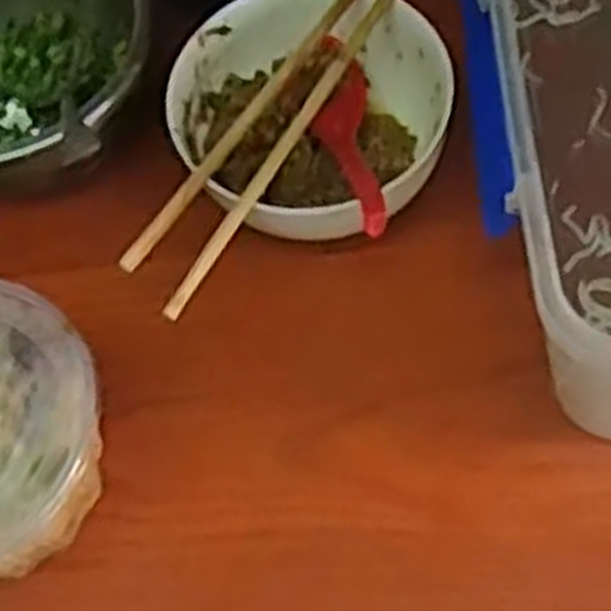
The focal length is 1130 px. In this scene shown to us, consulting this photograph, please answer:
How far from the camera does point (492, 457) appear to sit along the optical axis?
1.910ft

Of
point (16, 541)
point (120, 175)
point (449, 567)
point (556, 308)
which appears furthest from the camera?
point (120, 175)

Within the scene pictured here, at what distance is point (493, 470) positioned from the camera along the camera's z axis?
0.58 m

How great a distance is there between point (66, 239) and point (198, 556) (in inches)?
8.09

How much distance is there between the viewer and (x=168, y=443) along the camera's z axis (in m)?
0.61

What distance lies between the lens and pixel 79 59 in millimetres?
731

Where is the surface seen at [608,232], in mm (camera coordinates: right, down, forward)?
(168, -40, 618)

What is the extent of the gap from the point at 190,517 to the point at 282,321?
11.8 centimetres

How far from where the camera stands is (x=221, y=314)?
642 mm

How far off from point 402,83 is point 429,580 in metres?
0.28

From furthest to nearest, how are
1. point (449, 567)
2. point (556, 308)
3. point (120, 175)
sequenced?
point (120, 175) > point (449, 567) > point (556, 308)

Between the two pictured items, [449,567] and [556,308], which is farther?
[449,567]

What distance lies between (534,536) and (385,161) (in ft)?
0.73

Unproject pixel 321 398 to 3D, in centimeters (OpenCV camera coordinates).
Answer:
(0.9, 5.0, 61.4)

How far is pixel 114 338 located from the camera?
2.105 feet

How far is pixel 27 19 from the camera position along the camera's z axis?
29.07 inches

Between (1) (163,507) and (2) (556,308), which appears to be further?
(1) (163,507)

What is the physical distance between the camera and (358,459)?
1.956ft

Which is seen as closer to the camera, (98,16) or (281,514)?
(281,514)

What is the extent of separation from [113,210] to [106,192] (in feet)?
0.05

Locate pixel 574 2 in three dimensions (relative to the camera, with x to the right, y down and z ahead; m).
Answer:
(0.170, -0.192, 0.701)

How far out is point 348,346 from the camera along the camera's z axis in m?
0.62

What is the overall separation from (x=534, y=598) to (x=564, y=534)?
0.114ft
